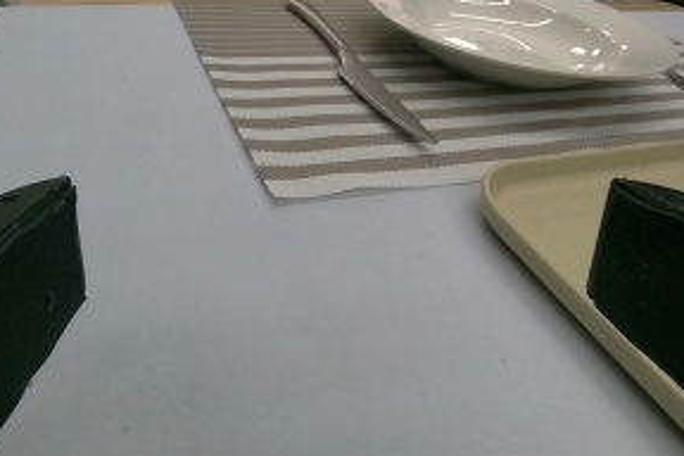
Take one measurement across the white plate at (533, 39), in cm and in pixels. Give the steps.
Physical size: about 19.0 cm
Edge pixels: (372, 4), (673, 64)
Size in pixels = sqrt((673 - 372)^2 + (64 - 4)^2) = 307 px
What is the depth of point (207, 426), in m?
0.143
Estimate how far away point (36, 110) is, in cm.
26.5
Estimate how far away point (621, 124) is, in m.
0.322
